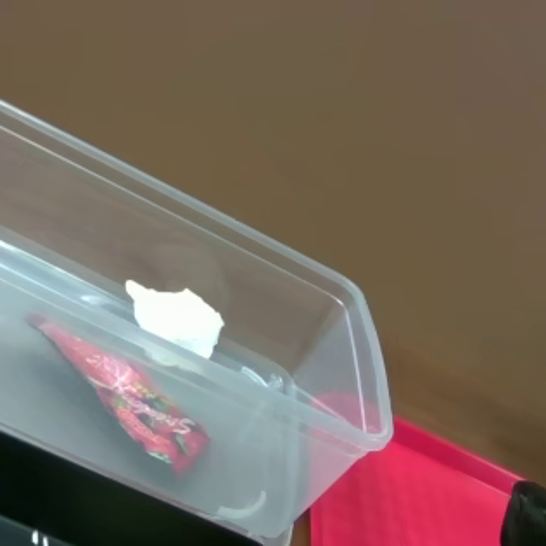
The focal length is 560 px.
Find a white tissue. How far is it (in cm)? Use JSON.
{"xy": [175, 317], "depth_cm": 37.7}
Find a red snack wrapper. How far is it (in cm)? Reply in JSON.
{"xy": [159, 429], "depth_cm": 28.2}
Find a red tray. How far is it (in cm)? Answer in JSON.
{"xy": [410, 515], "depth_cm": 39.5}
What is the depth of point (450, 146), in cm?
55.8
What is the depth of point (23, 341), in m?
0.262
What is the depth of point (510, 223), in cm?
59.1
